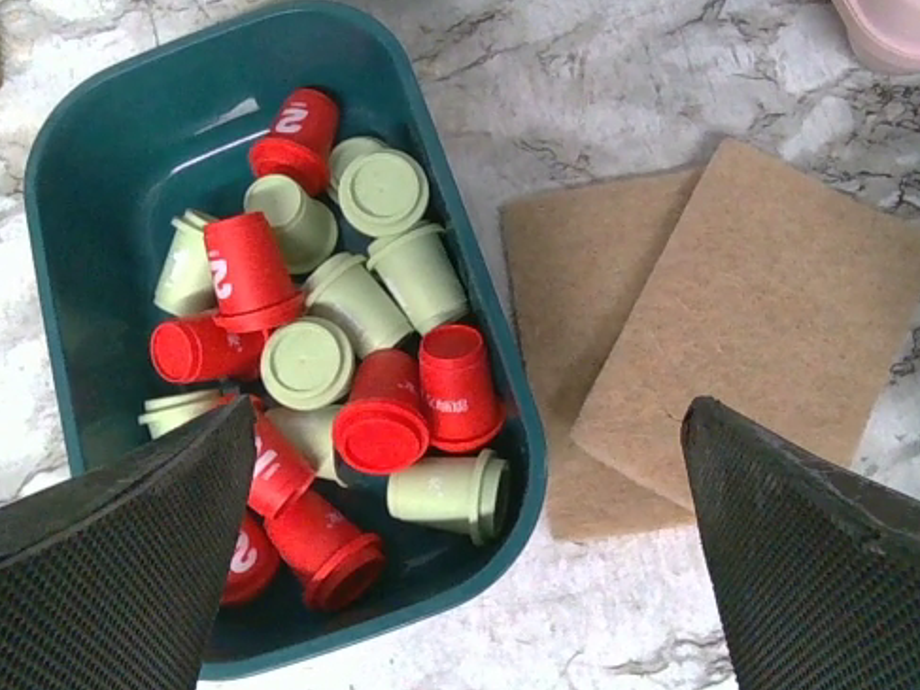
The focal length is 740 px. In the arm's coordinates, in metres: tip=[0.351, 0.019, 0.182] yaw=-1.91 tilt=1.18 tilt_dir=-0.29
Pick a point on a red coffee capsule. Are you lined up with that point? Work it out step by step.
Red coffee capsule: pixel (382, 431)
Where the gripper would land, going straight down: (516, 490)
Offset right in the picture ~ -0.047 m
Offset up in the picture ~ 0.018 m
Picture right, in the arm's axes = (cos(yaw), sin(yaw)) = (cos(-1.91), sin(-1.91)) = (-0.333, -0.943)
Picture up, in the arm's axes = (-sin(yaw), cos(yaw)) = (0.943, -0.333)
Move = offset right * picture right + offset up * picture up = -0.047 * (-0.333, -0.943) + 0.018 * (0.943, -0.333) = (0.033, 0.038) m
Target = tip + move = (0.351, 0.019) + (0.033, 0.038) = (0.384, 0.057) m
Length of the move = sqrt(0.033**2 + 0.038**2) = 0.050 m
Lined up (within 0.02 m)? 0.050 >= 0.02, so no
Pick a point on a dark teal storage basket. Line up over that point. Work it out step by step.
Dark teal storage basket: pixel (150, 138)
Where the gripper would land, going straight down: (516, 490)
Offset right in the picture ~ -0.164 m
Offset up in the picture ~ 0.157 m
Picture right, in the arm's axes = (cos(yaw), sin(yaw)) = (cos(-1.91), sin(-1.91)) = (-0.333, -0.943)
Picture up, in the arm's axes = (-sin(yaw), cos(yaw)) = (0.943, -0.333)
Move = offset right * picture right + offset up * picture up = -0.164 * (-0.333, -0.943) + 0.157 * (0.943, -0.333) = (0.203, 0.102) m
Target = tip + move = (0.351, 0.019) + (0.203, 0.102) = (0.554, 0.121) m
Length of the move = sqrt(0.203**2 + 0.102**2) = 0.227 m
Already lined up (within 0.02 m)? 0.227 >= 0.02, so no
